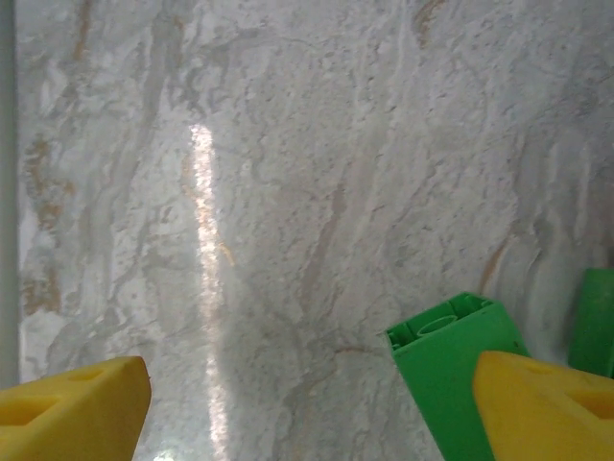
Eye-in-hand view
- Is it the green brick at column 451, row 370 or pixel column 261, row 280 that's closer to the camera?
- The green brick at column 451, row 370
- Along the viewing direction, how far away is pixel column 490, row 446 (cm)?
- Around 9.4 centimeters
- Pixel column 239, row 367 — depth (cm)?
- Around 13.5 centimeters
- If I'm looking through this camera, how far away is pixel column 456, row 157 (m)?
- Around 0.131 meters
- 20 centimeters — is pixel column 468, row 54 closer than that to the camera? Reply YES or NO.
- YES
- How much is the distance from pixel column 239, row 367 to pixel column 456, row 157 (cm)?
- Around 10.8 centimeters
